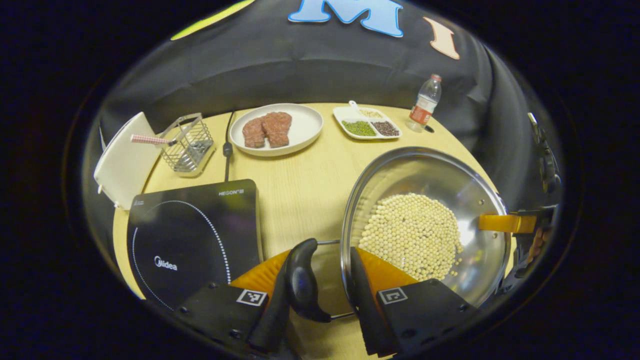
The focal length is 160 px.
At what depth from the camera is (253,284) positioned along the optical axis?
0.253ft

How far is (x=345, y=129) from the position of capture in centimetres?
35.4

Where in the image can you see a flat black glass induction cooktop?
[193,234]

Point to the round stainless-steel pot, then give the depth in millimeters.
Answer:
[430,170], 200 millimeters

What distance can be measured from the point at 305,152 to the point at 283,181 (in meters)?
0.093

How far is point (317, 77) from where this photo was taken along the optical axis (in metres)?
0.391

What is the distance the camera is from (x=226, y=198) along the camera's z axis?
0.608 ft

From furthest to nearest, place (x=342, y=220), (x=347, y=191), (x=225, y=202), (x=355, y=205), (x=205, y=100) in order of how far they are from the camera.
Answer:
(x=205, y=100) → (x=347, y=191) → (x=342, y=220) → (x=225, y=202) → (x=355, y=205)

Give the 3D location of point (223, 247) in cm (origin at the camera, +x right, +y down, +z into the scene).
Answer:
(-10.9, 8.4, 14.4)

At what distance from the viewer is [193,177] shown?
0.261 m

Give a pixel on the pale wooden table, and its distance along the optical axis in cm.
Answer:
(300, 189), 26.8 cm

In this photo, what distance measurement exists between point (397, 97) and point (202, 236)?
0.717 metres

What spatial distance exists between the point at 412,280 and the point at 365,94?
0.588 m

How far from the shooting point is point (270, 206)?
0.799 ft

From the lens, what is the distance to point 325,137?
0.361 meters

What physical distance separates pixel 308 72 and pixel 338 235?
1.607ft

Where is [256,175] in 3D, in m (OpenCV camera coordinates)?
(-0.116, -0.014, 0.280)

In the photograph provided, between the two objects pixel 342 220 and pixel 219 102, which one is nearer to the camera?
pixel 342 220

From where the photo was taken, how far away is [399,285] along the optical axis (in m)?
0.069

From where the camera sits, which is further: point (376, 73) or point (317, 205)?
point (376, 73)
